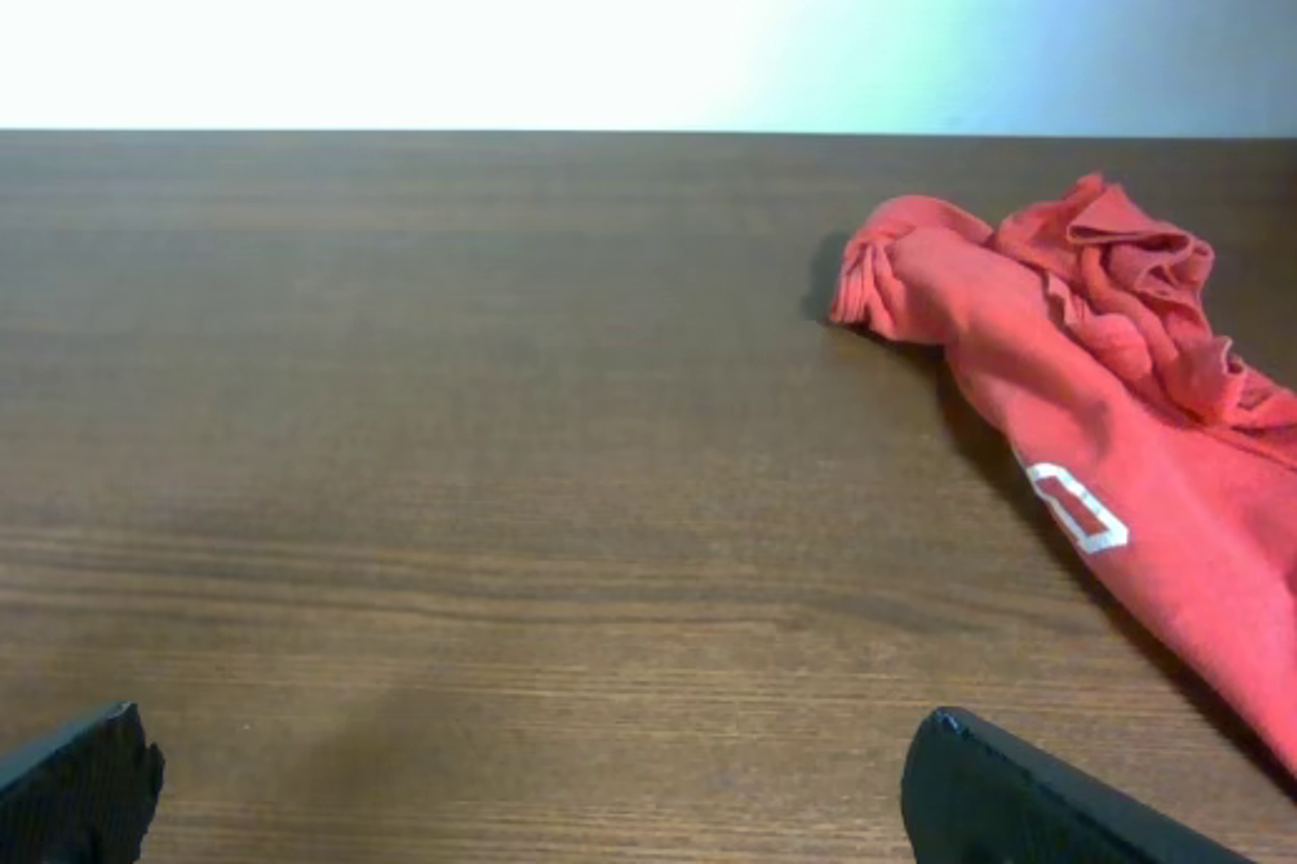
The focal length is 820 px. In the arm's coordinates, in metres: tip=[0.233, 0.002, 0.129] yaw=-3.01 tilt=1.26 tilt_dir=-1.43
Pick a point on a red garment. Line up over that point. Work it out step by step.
Red garment: at (1138, 477)
Spot straight below the gripper: below the picture
Offset right in the picture ~ 0.209 m
Offset up in the picture ~ 0.156 m
Picture right, in the arm's axes = (cos(yaw), sin(yaw)) = (cos(-3.01), sin(-3.01)) = (-0.991, -0.131)
Picture up, in the arm's axes = (-sin(yaw), cos(yaw)) = (0.131, -0.991)
Move = offset right * picture right + offset up * picture up = 0.209 * (-0.991, -0.131) + 0.156 * (0.131, -0.991) = (-0.187, -0.182) m
Target = tip + move = (0.233, 0.002) + (-0.187, -0.182) = (0.046, -0.180) m
Length of the move = sqrt((-0.187)**2 + (-0.182)**2) = 0.261 m
Lined up before moving (within 0.02 m)? 0.261 >= 0.02, so no
